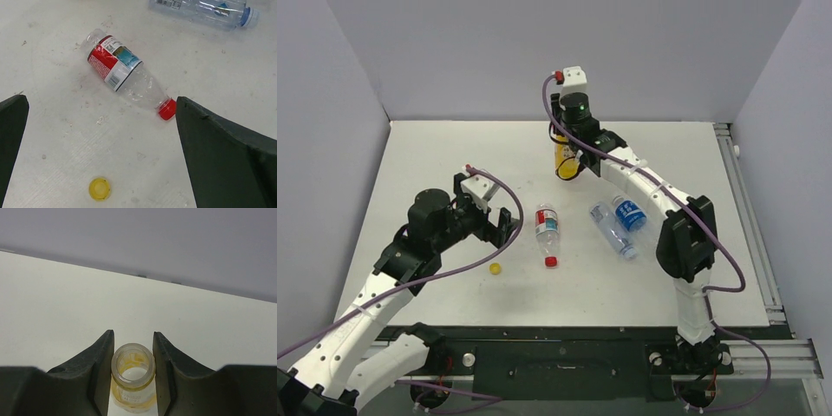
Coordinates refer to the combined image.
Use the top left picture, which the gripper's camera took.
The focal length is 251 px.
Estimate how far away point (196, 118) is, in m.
0.114
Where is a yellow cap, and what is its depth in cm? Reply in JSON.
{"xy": [100, 188], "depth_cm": 34.9}
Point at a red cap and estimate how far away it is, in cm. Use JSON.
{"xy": [166, 109], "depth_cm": 36.7}
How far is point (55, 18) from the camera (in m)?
0.459
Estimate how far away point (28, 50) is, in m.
0.436
